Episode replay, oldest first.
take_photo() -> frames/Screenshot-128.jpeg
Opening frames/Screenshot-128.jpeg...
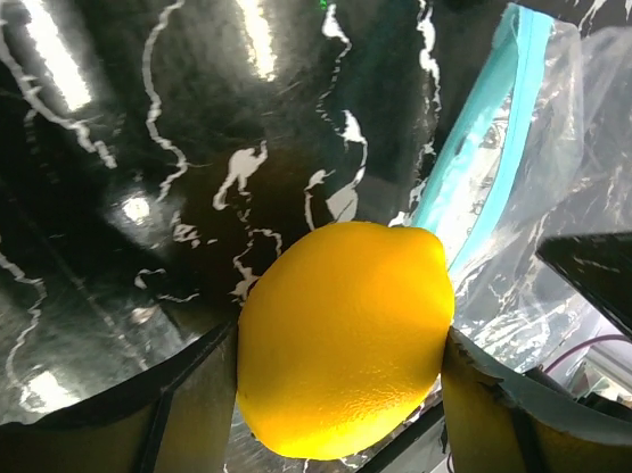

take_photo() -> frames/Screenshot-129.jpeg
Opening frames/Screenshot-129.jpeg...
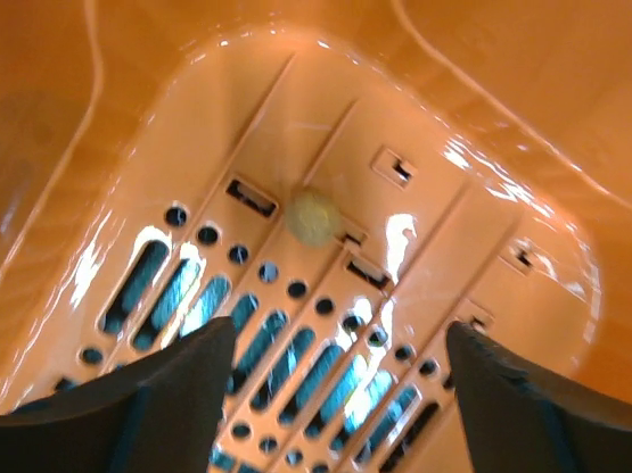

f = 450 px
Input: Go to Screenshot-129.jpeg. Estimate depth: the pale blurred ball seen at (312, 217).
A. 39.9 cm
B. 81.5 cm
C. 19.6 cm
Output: C
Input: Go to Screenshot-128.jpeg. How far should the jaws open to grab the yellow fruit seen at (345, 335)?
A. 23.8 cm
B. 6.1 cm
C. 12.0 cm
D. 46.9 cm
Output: B
